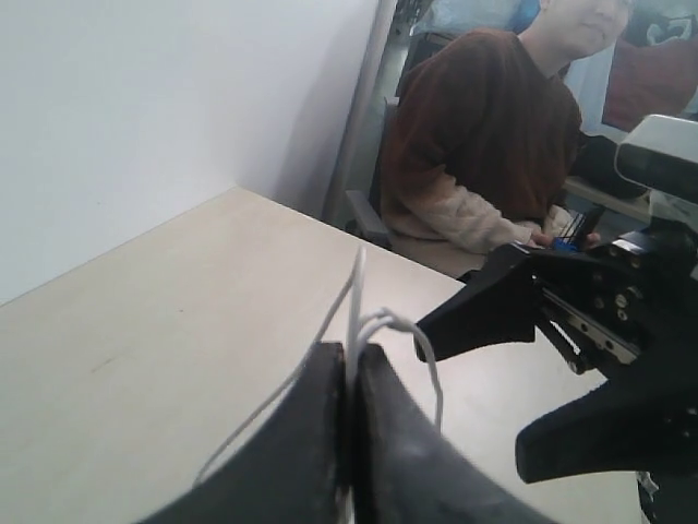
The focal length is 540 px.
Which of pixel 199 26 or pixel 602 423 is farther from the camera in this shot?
pixel 199 26

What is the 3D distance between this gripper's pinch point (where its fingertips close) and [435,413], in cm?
50.4

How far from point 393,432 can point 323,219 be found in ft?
4.47

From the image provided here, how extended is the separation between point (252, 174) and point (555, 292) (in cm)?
80.8

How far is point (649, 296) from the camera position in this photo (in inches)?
8.37

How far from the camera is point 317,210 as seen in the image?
1.42 meters

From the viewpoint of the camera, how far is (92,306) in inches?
24.56

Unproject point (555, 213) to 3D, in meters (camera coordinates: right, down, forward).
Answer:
(0.469, -0.054, 1.213)

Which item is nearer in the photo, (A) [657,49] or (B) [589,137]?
(B) [589,137]

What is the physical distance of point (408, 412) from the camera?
87 mm

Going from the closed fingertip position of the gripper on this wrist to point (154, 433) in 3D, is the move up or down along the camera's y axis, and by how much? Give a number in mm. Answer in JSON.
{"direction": "down", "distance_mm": 148}

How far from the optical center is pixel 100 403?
512 millimetres

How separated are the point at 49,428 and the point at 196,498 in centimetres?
50.2

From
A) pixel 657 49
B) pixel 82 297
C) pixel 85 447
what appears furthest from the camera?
pixel 657 49

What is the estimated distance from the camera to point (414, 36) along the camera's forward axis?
3589 mm

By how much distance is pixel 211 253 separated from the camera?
773mm

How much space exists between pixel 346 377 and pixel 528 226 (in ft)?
3.64

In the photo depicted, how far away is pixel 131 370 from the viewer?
554mm

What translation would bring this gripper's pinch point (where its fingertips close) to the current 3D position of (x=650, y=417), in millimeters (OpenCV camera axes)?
(92, 24, 49)

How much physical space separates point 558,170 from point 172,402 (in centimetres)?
93.5

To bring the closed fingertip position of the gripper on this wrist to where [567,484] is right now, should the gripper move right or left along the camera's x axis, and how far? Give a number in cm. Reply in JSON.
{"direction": "right", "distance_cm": 22.7}

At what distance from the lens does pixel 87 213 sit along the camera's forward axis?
65.5 centimetres

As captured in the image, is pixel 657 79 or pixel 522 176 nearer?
pixel 522 176

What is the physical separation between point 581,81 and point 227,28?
1.59 metres

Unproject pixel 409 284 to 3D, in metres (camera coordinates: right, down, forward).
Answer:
(0.097, 0.073, 0.832)

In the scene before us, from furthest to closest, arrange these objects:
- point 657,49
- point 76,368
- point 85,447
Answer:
point 657,49, point 76,368, point 85,447

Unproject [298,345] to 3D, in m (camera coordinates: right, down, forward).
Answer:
(-0.059, 0.130, 0.646)
